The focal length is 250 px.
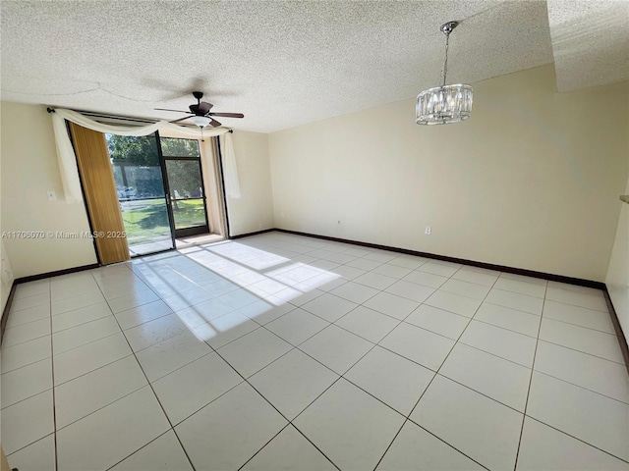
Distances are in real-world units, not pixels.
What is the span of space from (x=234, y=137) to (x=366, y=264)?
396 centimetres

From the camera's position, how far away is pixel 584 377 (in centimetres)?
166

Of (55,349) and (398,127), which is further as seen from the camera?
(398,127)

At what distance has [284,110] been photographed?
13.7ft

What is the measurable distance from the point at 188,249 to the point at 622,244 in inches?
236

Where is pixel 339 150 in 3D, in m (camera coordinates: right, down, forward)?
(0.47, -1.59, 4.77)

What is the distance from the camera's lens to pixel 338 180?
194 inches

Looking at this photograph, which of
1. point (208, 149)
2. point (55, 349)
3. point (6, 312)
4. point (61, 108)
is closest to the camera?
point (55, 349)

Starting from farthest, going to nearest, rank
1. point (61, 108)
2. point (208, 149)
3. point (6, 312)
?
1. point (208, 149)
2. point (61, 108)
3. point (6, 312)

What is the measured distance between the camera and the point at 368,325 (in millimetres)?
2291

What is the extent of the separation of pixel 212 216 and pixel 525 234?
20.3 ft

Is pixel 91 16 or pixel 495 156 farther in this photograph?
pixel 495 156

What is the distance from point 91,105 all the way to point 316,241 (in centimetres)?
412

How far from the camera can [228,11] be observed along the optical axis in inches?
69.1

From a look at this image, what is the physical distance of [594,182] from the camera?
105 inches

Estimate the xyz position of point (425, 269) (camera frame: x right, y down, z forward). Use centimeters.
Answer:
(155, 47, 356)

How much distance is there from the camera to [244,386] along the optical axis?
1.67 meters

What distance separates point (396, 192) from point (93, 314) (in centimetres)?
421

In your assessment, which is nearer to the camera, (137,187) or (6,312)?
(6,312)

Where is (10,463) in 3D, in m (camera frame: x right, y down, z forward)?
(-1.48, 1.11, 1.24)

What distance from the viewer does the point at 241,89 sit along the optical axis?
3217mm

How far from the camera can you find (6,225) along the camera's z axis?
3.34 m

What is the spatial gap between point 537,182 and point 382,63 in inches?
87.8
